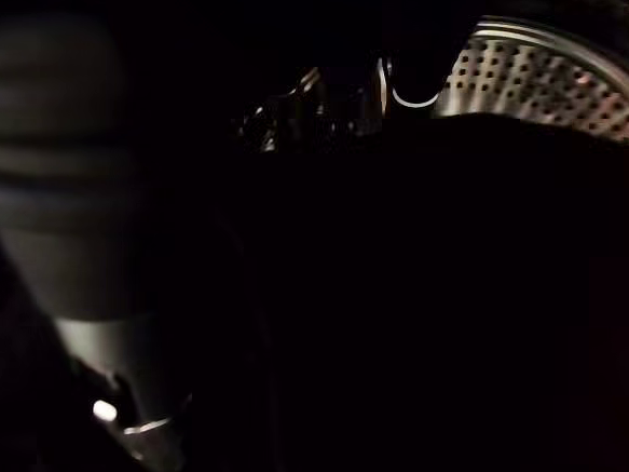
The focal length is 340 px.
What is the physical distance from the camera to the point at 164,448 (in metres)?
0.079

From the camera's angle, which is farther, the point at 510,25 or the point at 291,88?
the point at 510,25

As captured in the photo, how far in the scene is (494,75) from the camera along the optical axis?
39.7 centimetres

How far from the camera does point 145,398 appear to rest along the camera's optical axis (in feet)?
0.238

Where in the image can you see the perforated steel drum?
(550, 79)

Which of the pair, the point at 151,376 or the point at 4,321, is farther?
the point at 4,321

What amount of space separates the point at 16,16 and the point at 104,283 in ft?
0.129

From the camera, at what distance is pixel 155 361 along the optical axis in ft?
0.233

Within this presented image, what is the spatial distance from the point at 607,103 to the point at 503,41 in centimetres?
11.9

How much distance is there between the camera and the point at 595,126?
36.0 centimetres

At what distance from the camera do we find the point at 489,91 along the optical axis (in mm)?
405

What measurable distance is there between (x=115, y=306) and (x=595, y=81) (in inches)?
17.56

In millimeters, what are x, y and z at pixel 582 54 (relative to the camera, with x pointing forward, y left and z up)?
(349, -256, 173)

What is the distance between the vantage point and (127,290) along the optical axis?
6.1cm

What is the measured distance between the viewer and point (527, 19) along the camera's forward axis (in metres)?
0.365

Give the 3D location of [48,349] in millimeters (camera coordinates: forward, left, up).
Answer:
(97, 81, -34)
